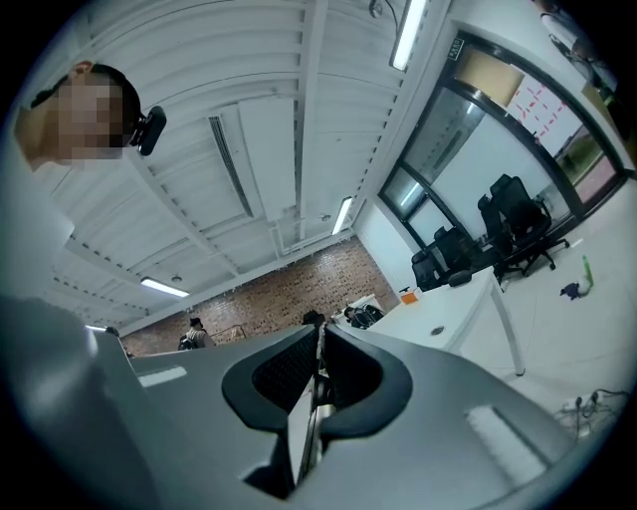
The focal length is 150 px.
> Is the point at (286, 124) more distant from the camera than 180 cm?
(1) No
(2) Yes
(1)
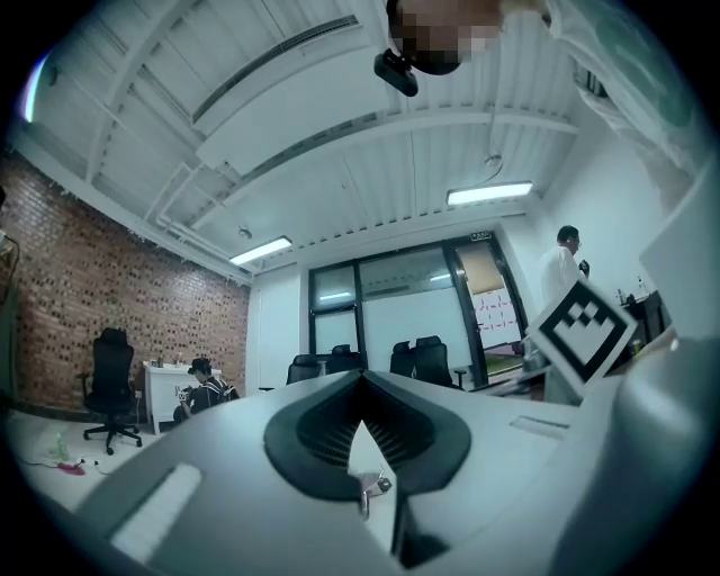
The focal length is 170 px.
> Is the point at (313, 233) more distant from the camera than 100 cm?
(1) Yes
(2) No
(1)
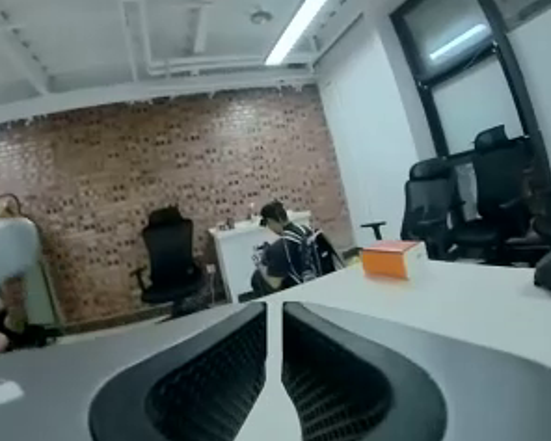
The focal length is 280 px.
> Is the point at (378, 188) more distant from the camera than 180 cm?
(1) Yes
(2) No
(1)
